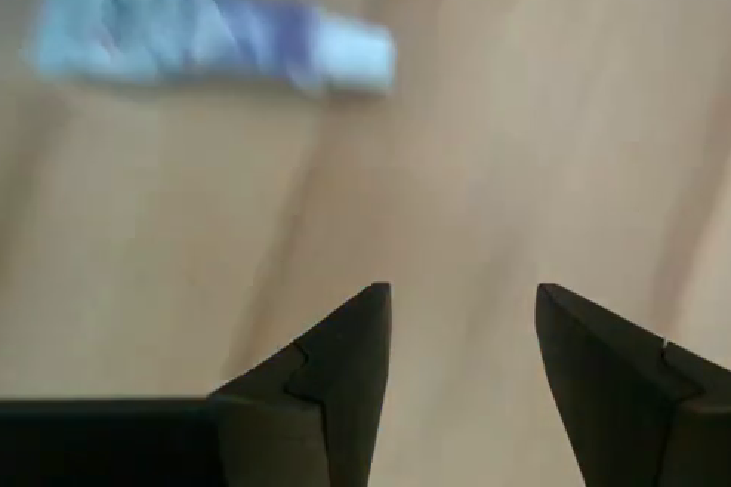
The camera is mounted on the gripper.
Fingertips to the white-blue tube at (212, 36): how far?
~99 millimeters.

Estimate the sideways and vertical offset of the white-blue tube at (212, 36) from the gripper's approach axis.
Left 67 millimeters, then up 59 millimeters.

